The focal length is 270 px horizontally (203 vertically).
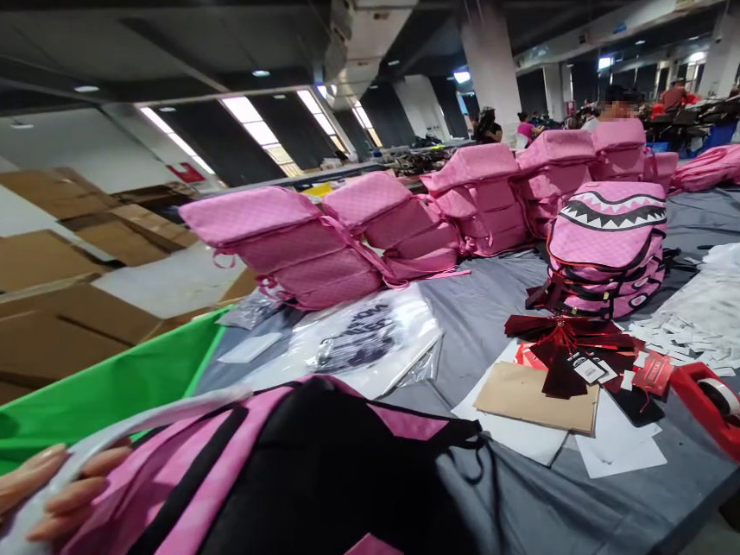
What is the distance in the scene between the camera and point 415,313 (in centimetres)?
107.6

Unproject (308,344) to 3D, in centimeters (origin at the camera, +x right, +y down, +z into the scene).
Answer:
(-20.1, 32.9, 123.8)

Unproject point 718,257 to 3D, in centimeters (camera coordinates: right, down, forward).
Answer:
(116.4, -11.8, 54.5)

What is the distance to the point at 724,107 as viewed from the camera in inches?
103.98

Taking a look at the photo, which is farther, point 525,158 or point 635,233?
point 525,158

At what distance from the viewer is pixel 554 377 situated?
53.2 centimetres

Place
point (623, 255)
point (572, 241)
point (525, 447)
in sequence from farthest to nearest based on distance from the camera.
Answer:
1. point (572, 241)
2. point (623, 255)
3. point (525, 447)

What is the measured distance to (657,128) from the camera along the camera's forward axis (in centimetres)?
371.2

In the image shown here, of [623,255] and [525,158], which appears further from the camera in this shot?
[525,158]

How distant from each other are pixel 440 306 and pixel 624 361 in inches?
27.12

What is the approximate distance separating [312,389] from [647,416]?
61.8cm

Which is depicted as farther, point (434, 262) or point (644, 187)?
point (434, 262)

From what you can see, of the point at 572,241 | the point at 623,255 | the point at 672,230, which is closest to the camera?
the point at 623,255

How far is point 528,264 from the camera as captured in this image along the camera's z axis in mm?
1071

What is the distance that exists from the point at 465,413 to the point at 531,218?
44.98 inches

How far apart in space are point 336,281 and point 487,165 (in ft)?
2.882

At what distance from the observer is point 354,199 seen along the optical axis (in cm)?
116.5

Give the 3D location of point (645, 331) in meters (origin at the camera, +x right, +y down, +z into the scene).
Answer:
(0.692, 0.198, 0.502)

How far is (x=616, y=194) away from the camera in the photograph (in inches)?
25.38

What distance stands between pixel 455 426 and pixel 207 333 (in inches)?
74.82

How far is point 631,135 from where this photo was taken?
944 mm

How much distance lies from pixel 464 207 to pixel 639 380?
3.423 ft

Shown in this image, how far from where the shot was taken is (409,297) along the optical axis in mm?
1210
